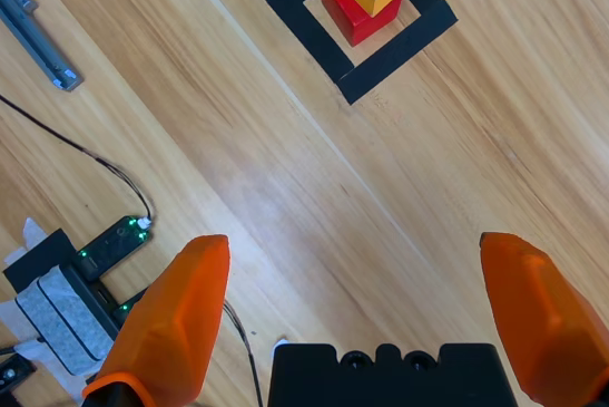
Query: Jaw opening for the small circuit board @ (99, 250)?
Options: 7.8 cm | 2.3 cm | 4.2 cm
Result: 2.3 cm
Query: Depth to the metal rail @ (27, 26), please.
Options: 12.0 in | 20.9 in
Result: 12.0 in
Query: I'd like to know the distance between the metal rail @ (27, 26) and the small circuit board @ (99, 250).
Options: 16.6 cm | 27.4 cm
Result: 16.6 cm
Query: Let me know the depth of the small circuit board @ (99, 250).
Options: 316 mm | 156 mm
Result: 316 mm
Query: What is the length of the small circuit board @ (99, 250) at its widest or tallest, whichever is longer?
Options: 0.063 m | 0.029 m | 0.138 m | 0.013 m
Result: 0.063 m
